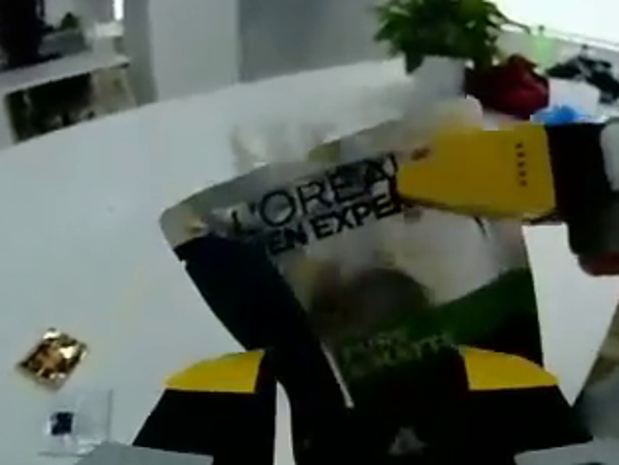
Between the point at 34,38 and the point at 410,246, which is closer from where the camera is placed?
the point at 410,246

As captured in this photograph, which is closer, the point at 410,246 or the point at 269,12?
the point at 410,246

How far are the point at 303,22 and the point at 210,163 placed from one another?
2.686 metres

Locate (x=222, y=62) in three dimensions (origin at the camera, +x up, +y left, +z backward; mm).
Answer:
(1210, 652, -2815)

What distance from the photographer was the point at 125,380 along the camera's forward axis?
12.68 inches

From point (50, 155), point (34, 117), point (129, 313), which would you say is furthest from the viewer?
point (34, 117)

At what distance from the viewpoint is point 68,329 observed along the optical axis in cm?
36.8

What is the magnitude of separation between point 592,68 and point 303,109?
1.006 meters

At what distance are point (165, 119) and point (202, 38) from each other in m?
1.992

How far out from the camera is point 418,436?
0.125 meters

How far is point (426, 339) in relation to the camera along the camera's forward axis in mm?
128

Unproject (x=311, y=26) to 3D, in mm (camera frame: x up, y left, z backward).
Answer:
(1550, 6, -2909)

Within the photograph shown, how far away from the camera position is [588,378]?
11.45 inches

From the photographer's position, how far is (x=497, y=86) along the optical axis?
37.23 inches

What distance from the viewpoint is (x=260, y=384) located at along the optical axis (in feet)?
0.316

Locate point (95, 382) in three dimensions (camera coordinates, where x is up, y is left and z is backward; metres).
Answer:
(-0.136, 0.187, -0.316)

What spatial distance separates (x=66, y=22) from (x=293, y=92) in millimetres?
5093

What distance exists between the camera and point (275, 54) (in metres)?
3.266

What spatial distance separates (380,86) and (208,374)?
122.1 cm

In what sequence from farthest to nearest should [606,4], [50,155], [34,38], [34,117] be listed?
[34,38], [34,117], [606,4], [50,155]

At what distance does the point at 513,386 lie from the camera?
82 millimetres

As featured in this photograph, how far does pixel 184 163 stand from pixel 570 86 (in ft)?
2.587

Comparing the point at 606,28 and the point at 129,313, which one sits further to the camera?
the point at 606,28
